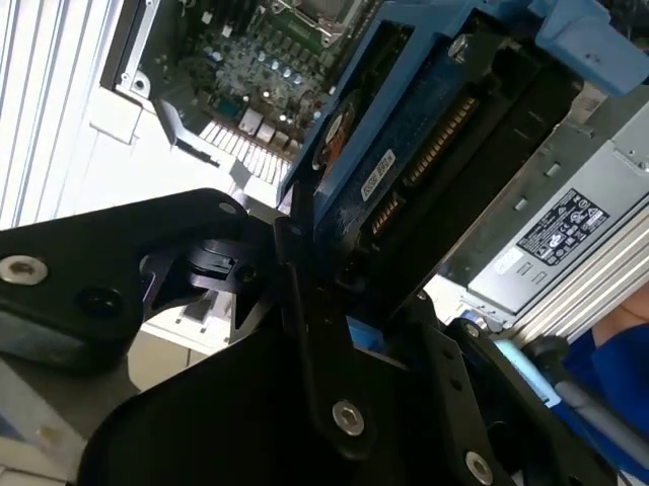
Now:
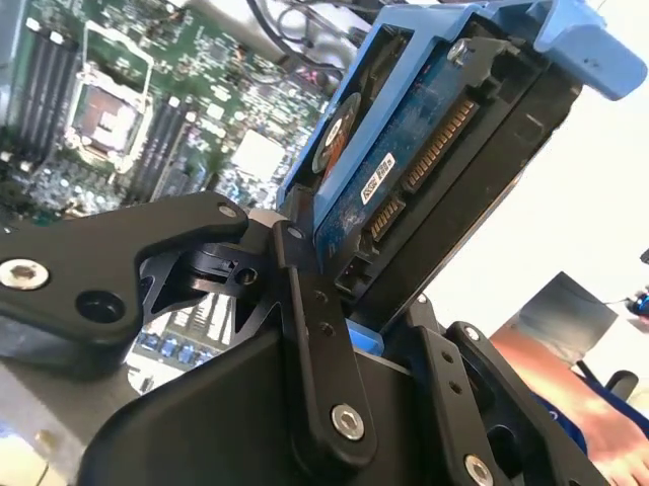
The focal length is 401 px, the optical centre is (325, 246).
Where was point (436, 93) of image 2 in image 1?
moved
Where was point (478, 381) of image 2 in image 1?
on the gripper
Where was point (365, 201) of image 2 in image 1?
moved
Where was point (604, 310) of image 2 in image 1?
out of view
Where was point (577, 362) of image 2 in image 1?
out of view
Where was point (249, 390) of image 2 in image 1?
on the gripper
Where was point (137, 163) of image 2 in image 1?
[348, 33]
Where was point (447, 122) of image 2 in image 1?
moved
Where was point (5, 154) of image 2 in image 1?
[207, 14]
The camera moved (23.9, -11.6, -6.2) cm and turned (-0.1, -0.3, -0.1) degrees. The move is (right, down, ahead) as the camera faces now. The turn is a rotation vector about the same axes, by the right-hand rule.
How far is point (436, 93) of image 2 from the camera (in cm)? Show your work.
In image 1: it moved, so can't triangulate
Depth ~ 9.8 cm
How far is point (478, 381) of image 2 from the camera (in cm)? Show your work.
In image 1: it moves with the camera, so can't triangulate
Depth ~ 10.4 cm
